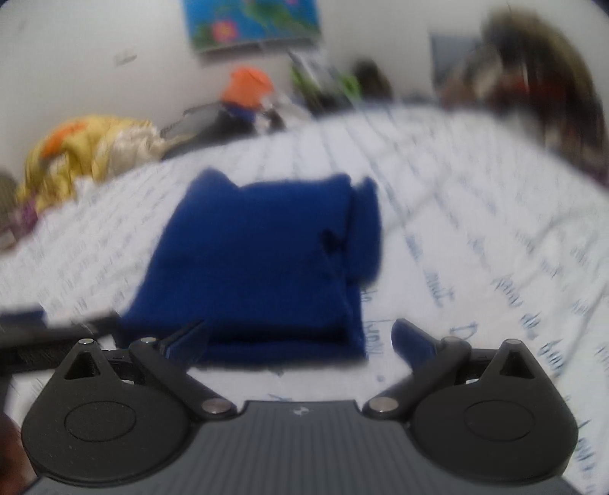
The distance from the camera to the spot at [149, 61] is 60.8 inches.
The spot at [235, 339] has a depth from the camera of 7.7 inches.
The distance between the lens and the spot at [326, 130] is 27.1 inches.
